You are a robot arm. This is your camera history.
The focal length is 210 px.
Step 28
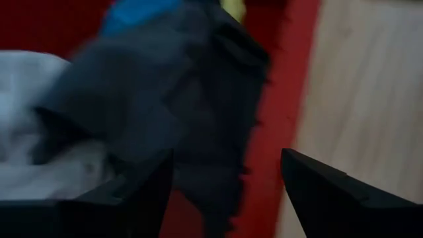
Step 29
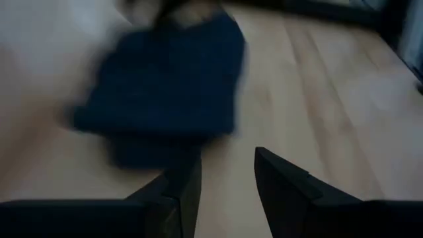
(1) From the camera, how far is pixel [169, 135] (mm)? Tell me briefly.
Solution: Somewhere near 169 millimeters.
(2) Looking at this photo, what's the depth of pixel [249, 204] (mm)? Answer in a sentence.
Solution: The depth is 168 millimeters.
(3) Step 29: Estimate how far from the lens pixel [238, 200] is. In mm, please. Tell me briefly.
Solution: Close to 170 millimeters.
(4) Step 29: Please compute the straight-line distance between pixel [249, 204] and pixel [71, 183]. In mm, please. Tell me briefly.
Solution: Best guess: 138 millimeters.
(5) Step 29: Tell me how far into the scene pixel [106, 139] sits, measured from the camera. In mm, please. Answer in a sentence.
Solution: That's 191 millimeters.
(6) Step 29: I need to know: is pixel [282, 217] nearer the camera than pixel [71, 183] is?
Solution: Yes.
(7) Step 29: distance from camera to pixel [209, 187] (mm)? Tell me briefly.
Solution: Depth: 173 millimeters.
